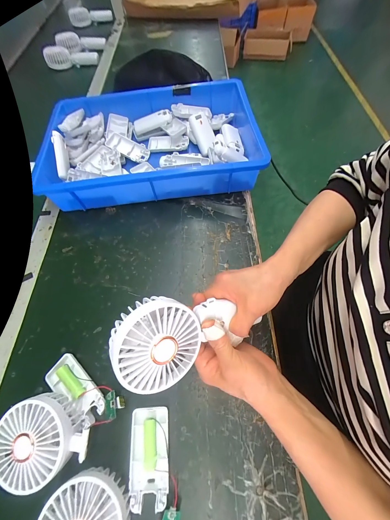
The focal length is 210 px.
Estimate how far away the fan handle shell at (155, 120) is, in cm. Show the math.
Endpoints: (133, 129), (172, 115)
Real span ~ 9.8 cm
Span in pixels = sqrt((172 - 133)**2 + (129 - 115)**2) = 41 px
Distance from the camera = focal length * real span / span in pixels = 210 * 9.8 / 41 = 50.2 cm
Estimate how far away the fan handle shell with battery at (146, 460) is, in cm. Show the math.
Endpoints: (155, 406), (155, 513)
Real span ~ 12.9 cm
Span in pixels = 513 - 406 = 107 px
Distance from the camera = focal length * real span / span in pixels = 210 * 12.9 / 107 = 25.3 cm
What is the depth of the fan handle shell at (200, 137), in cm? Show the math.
Endpoints: (191, 116), (207, 155)
Real span ~ 9.7 cm
Span in pixels = sqrt((207 - 191)**2 + (155 - 116)**2) = 42 px
Distance from the camera = focal length * real span / span in pixels = 210 * 9.7 / 42 = 48.5 cm
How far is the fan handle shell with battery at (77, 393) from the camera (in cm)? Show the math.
Endpoints: (57, 361), (101, 415)
Real span ~ 9.5 cm
Span in pixels = sqrt((101 - 57)**2 + (415 - 361)**2) = 70 px
Distance from the camera = focal length * real span / span in pixels = 210 * 9.5 / 70 = 28.5 cm
